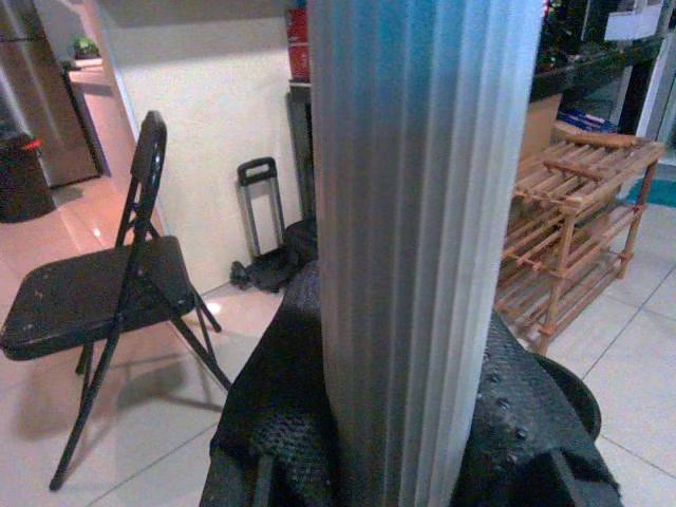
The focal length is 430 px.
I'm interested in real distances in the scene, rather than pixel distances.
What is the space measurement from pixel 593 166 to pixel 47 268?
140.8 centimetres

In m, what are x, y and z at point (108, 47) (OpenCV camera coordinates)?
(-0.624, -0.542, 1.141)

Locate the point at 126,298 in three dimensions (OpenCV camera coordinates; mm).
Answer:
(-411, 91, 815)

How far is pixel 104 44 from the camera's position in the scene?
1137mm

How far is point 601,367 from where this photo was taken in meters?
1.111

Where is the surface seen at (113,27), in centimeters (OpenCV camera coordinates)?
(-60.6, -58.9, 113.4)

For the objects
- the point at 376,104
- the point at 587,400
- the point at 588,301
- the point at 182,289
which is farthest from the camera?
the point at 588,301

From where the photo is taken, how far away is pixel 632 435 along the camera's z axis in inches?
36.92

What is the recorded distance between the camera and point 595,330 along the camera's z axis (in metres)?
1.229

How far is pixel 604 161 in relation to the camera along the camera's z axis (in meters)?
1.164

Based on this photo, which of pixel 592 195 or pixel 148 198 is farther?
pixel 592 195

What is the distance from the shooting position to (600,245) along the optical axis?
116.3 centimetres

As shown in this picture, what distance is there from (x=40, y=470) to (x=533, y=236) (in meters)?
1.334

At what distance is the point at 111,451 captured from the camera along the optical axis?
3.245 feet

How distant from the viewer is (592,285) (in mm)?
1384

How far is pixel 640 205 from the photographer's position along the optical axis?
1296mm

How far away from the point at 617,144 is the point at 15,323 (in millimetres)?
1568

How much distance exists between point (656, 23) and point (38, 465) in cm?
235.6

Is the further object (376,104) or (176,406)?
(176,406)

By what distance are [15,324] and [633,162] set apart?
4.982 ft

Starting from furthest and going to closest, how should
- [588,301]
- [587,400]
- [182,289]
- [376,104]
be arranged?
[588,301], [182,289], [587,400], [376,104]

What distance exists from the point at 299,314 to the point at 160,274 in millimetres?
997

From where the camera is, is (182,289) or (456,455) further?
(182,289)
